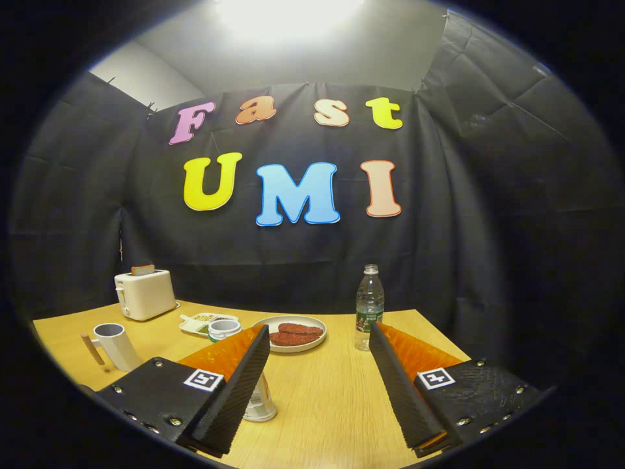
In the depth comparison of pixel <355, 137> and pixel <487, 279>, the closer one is pixel <487, 279>.
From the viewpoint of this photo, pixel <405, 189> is eight hundred seventy-five millimetres away.
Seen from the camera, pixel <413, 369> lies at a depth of seventy-five millimetres.
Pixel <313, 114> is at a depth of nine hundred twenty-eight millimetres.
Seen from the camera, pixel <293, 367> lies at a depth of three hundred sixty-seven millimetres.
